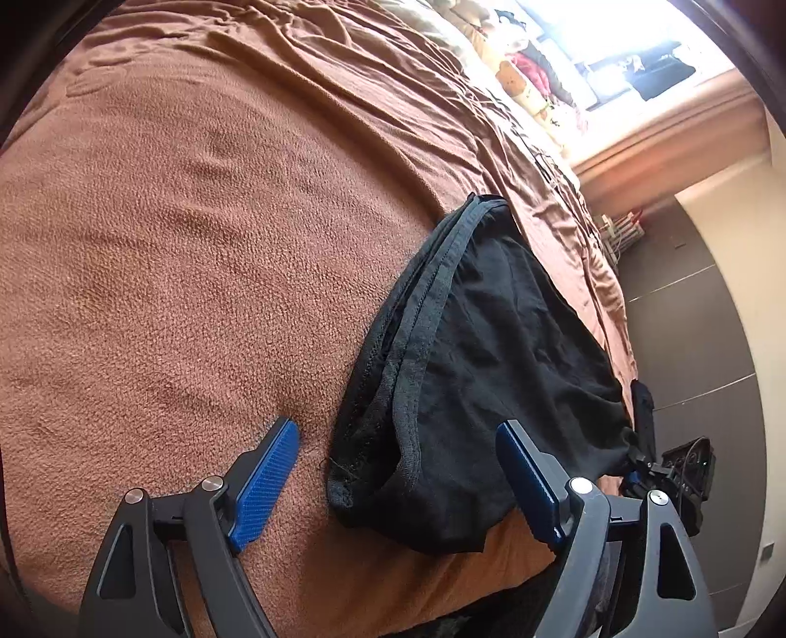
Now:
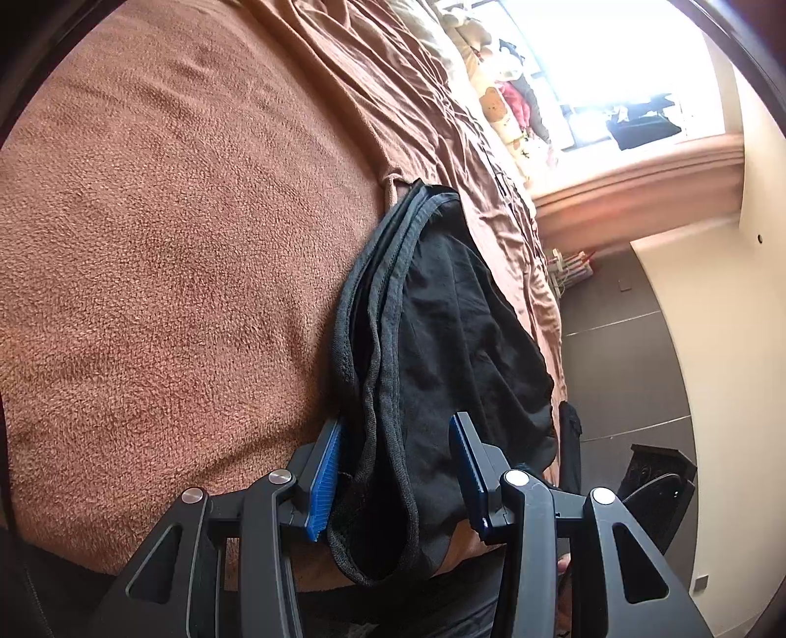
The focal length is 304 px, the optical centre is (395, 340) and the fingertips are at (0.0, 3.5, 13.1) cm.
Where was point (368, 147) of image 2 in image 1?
[419, 191]
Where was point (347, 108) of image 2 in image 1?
[387, 153]
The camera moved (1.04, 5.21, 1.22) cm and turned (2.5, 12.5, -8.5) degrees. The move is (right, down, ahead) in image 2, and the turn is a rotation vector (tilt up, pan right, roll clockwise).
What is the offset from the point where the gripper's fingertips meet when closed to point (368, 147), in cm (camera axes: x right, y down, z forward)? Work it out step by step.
Same point in image 1: (419, 191)
Lens distortion: too large to triangulate
Estimated depth ~ 20.3 cm
Right of the camera ~ -2.1 cm
Down from the camera ~ -15.2 cm
From the fingertips = (right, down, depth) - fingertips = (-2.1, -15.2, 20.3) - (0.0, 3.5, 13.1) = (-2.1, -18.7, 7.2) cm
Between the fingers? no
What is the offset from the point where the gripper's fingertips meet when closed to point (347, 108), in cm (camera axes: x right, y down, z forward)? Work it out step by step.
Same point in image 1: (387, 153)
Lens distortion: too large to triangulate
Estimated depth ~ 18.8 cm
Right of the camera ~ -3.9 cm
Down from the camera ~ -18.5 cm
From the fingertips = (right, down, depth) - fingertips = (-3.9, -18.5, 18.8) - (0.0, 3.5, 13.1) = (-3.9, -22.0, 5.7) cm
Between the fingers? no
